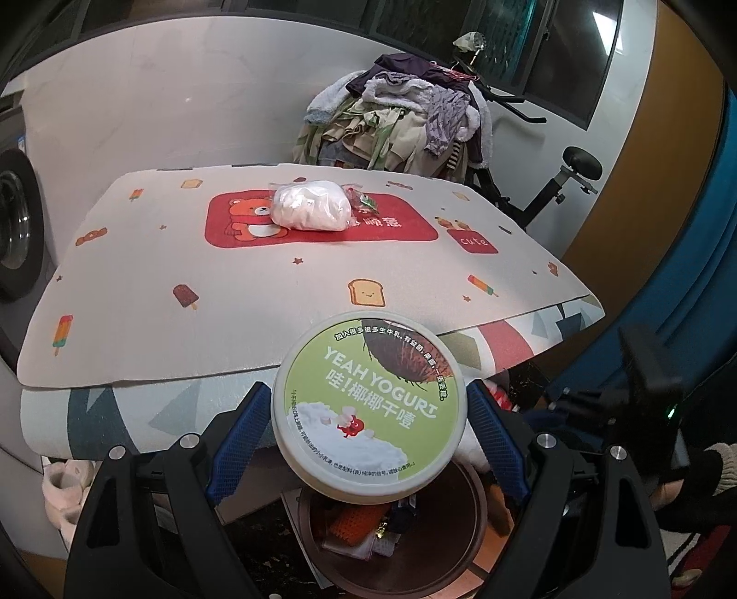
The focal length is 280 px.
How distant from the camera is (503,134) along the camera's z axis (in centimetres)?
128.7

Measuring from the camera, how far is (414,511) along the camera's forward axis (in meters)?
0.379

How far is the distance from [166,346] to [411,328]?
0.715 feet

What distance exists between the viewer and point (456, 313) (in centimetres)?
33.7

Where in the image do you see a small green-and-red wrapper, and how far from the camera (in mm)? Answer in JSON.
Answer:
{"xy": [364, 201], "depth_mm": 443}

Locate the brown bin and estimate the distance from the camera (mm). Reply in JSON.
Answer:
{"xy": [465, 539], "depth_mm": 298}

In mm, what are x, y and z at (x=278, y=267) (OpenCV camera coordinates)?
(-103, -46, 319)

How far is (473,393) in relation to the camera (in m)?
0.106

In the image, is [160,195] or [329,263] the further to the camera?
[160,195]

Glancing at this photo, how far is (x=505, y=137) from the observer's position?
1280mm

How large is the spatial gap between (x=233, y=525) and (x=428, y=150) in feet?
3.994

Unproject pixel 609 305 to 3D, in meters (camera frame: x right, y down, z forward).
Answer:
(0.828, -0.002, 0.701)

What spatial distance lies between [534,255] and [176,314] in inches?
25.84

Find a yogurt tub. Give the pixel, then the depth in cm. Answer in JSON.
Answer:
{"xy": [369, 406], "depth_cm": 10.6}

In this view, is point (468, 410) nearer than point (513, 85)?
Yes

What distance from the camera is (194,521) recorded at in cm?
4.3

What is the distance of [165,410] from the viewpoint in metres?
0.174

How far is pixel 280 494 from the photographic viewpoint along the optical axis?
515mm

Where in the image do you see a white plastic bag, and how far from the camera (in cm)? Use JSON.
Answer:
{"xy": [311, 210], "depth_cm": 35.1}

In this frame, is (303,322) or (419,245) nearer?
(303,322)

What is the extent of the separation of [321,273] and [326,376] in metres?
0.232
